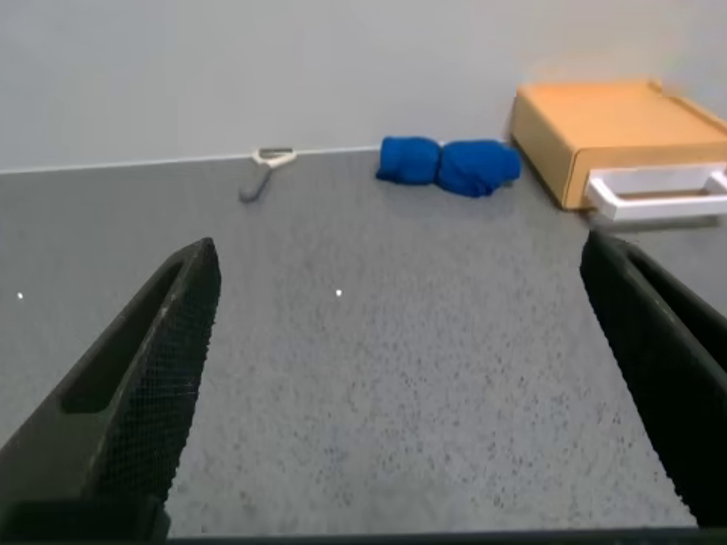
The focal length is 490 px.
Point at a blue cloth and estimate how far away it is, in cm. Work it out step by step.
Position in the image: (480, 161)
Opposite edges: (439, 168), (520, 168)
Apparent span = 520 − 439 = 81 px
True span ≈ 9.6 cm
Depth = focal length × true span ÷ apparent span = 490 × 9.6 ÷ 81 = 58.1 cm
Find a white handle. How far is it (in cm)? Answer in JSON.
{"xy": [726, 202], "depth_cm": 48.9}
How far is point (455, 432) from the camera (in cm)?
34.0
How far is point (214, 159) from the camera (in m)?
0.71
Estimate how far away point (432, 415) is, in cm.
35.2
